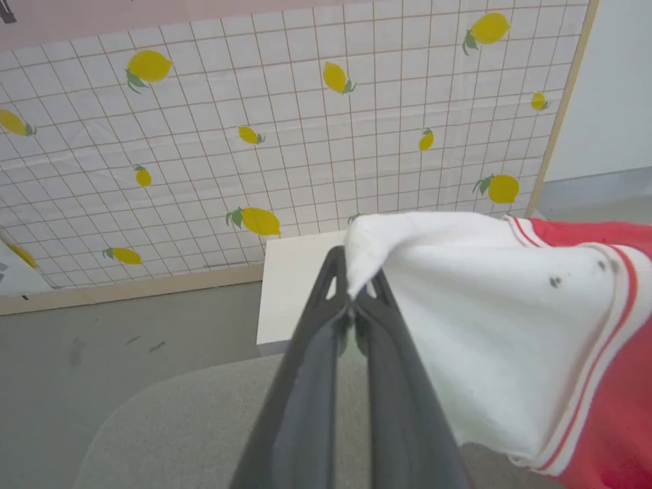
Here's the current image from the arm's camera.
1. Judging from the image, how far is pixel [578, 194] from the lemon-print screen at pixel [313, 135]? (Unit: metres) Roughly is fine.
Around 0.95 m.
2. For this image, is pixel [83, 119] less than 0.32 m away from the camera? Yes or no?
no
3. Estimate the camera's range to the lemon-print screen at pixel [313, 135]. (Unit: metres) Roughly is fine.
Close to 0.66 m.
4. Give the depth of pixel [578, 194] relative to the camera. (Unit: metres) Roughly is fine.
Close to 1.06 m.
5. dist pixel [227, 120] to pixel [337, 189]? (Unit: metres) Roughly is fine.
Best guess: 0.27 m.
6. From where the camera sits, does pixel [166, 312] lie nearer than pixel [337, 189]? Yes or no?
no
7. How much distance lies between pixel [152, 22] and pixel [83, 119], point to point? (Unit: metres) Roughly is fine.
My estimate is 0.23 m.
